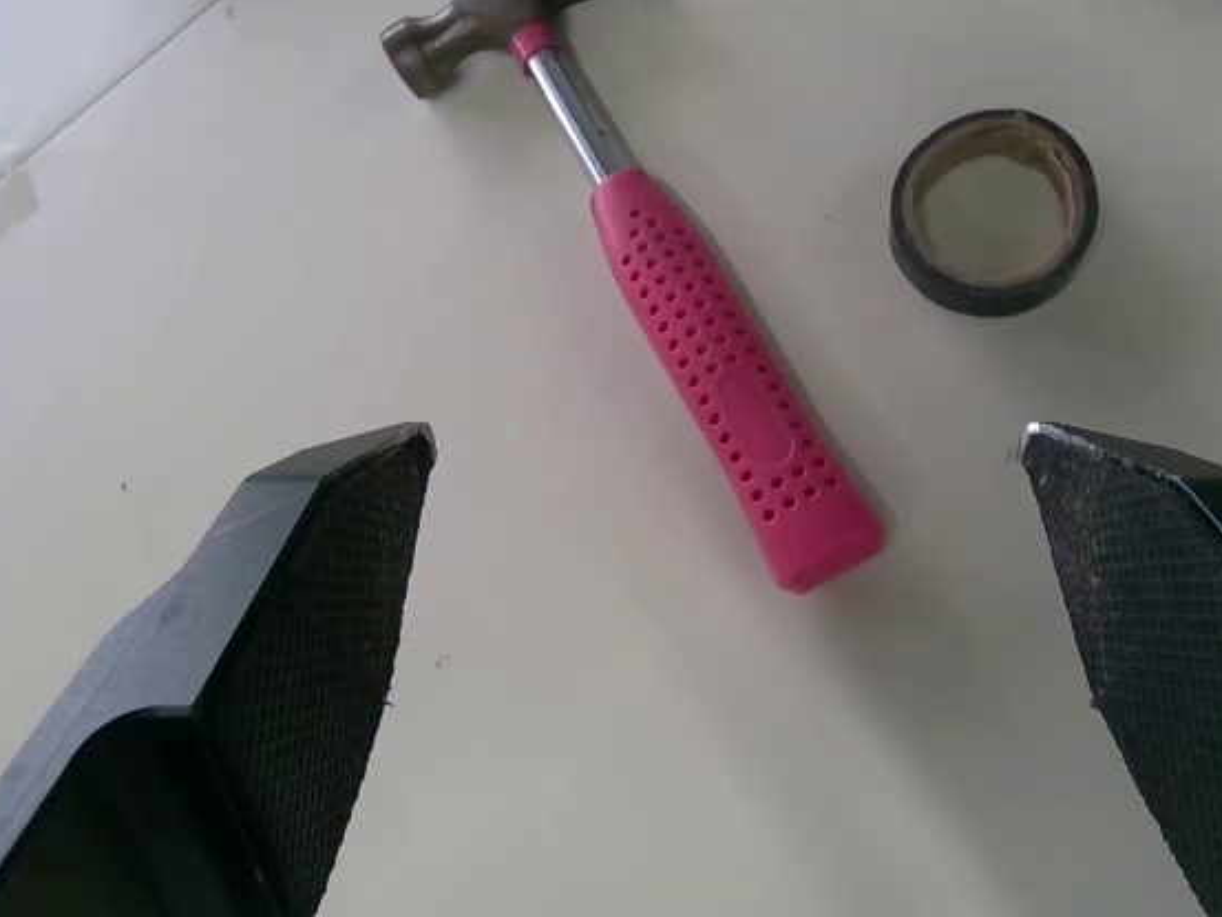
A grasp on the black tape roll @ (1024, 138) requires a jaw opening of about 4.0 centimetres.
